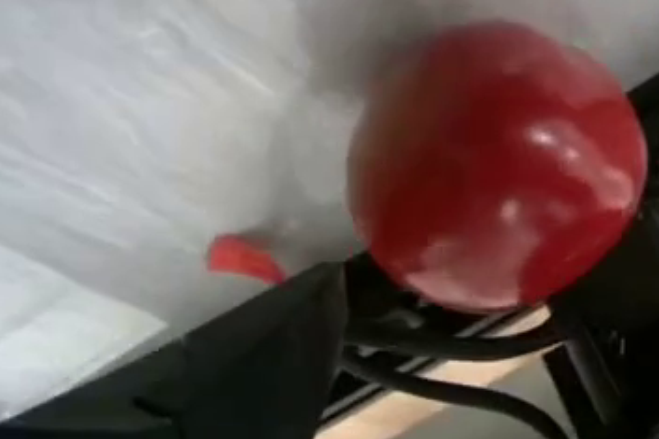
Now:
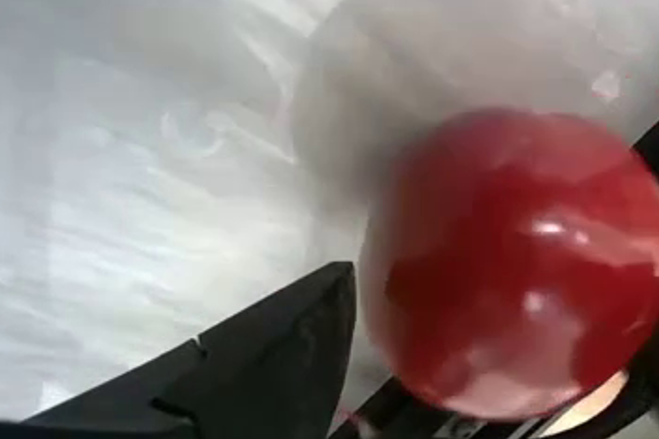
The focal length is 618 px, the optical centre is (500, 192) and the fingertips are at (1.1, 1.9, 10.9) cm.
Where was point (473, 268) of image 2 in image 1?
[465, 162]
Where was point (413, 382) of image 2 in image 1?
[383, 257]
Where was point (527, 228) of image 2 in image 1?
[525, 134]
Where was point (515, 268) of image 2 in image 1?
[504, 170]
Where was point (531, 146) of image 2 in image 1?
[541, 61]
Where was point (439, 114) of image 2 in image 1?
[453, 20]
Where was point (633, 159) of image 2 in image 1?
[625, 101]
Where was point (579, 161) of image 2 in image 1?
[581, 86]
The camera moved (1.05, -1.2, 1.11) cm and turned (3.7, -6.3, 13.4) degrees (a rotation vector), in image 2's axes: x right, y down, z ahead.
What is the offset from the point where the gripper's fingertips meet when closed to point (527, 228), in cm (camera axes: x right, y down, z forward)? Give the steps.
In image 1: (525, 134)
Lens distortion: small
With the camera's turn undone = (525, 134) rotated by (-3.7, 6.3, -13.4) degrees = (583, 161)
Parallax in y = 161 − 228 = -67 px
Pixels from centre = 161 − 192 = -31 px
Depth = (focal length × move down − pixels from centre × move ahead) / parallax = (618 × (-1.2) − (-31) × 1.11) / (-67) = (-741.6 − (-34.41)) / (-67) = -707.19 / (-67) = 10.6 cm
Right of the camera = (x − centre x) × depth / focal length = (527 − 500) × 10.6 / 618 = 0.5 cm
Down from the camera = (y − centre y) × depth / focal length = (228 − 192) × 10.6 / 618 = 0.6 cm
From the fingertips = (right, down, depth) − fingertips = (0.5, 0.6, 10.6) − (1.1, 1.9, 10.9) = (-0.6, -1.3, -0.3) cm
Would closing now pinch that exact spot? maybe
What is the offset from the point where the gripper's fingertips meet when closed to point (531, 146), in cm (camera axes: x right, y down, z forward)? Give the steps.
In image 1: (541, 61)
Lens distortion: small
With the camera's turn undone = (541, 61) rotated by (-3.7, 6.3, -13.4) degrees = (581, 87)
Parallax in y = 87 − 146 = -59 px
Pixels from centre = 87 − 192 = -105 px
Depth = (focal length × move down − pixels from centre × move ahead) / parallax = (618 × (-1.2) − (-105) × 1.11) / (-59) = (-741.6 − (-116.55)) / (-59) = -625.05 / (-59) = 10.6 cm
Right of the camera = (x − centre x) × depth / focal length = (531 − 500) × 10.6 / 618 = 0.5 cm
Down from the camera = (y − centre y) × depth / focal length = (146 − 192) × 10.6 / 618 = -0.8 cm
From the fingertips = (right, down, depth) − fingertips = (0.5, -0.8, 10.6) − (1.1, 1.9, 10.9) = (-0.6, -2.7, -0.3) cm
Would closing now pinch that exact spot? no
